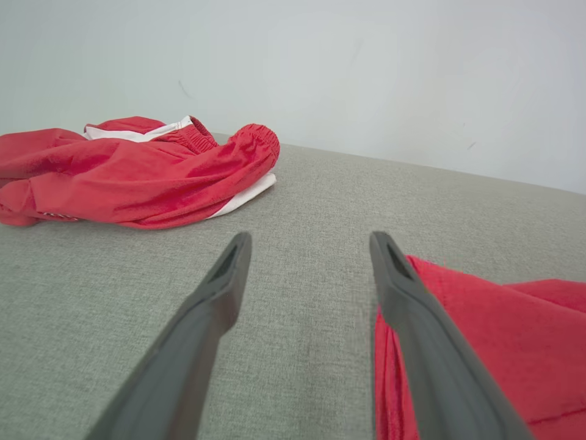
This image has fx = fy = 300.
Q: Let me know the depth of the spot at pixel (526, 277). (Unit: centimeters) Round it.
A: 22 centimeters
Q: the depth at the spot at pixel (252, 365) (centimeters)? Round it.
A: 16 centimeters
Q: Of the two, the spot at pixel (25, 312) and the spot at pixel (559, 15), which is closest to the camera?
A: the spot at pixel (25, 312)
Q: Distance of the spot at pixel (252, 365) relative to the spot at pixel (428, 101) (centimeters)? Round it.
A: 52 centimeters
